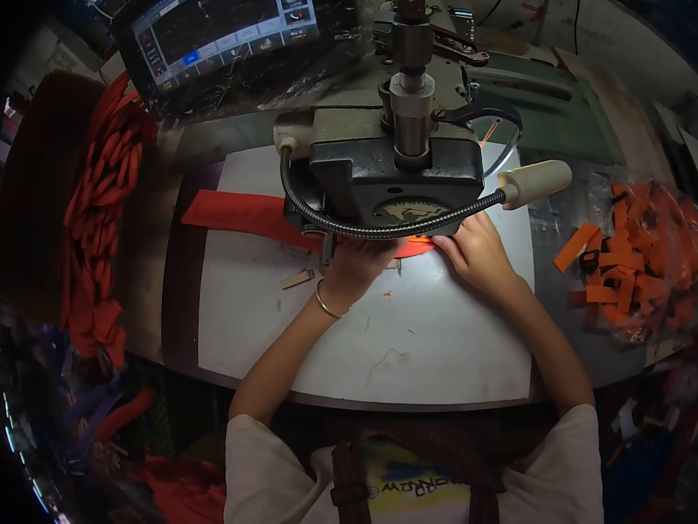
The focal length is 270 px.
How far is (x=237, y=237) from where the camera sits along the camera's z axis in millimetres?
426

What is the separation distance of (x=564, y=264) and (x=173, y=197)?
2.451ft

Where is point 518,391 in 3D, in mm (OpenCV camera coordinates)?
(233, 184, 290)

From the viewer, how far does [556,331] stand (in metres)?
0.258

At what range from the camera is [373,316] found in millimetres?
359

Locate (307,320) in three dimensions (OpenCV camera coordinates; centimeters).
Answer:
(-5.3, 7.4, 33.1)

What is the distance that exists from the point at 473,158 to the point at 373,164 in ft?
0.195

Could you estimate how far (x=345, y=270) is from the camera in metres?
0.308

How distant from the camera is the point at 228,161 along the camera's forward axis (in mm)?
463

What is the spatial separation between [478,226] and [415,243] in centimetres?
8.7

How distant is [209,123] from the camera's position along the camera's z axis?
497 millimetres

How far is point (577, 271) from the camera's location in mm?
315

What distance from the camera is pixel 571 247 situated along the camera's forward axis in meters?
0.304

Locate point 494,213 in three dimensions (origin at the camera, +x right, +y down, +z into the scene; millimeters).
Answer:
(211, -72, 347)

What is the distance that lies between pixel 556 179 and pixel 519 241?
0.222 meters

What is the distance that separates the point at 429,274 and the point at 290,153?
252 mm

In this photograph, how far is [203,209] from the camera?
0.419 meters
